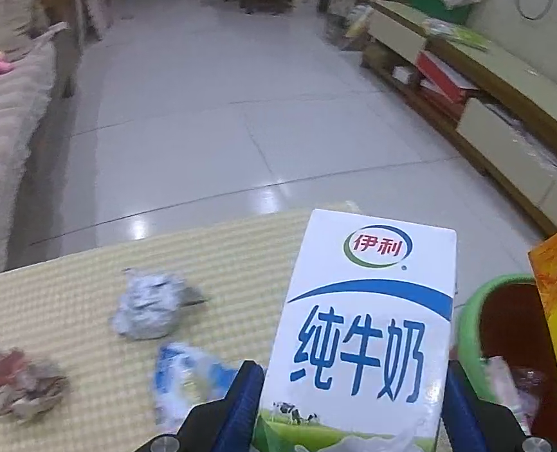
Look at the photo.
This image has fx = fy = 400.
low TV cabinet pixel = (532,111)
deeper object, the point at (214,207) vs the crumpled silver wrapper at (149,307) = The point at (214,207)
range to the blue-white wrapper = 29.4 cm
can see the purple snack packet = No
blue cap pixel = No blue cap visible
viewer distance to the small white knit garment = No small white knit garment in this image
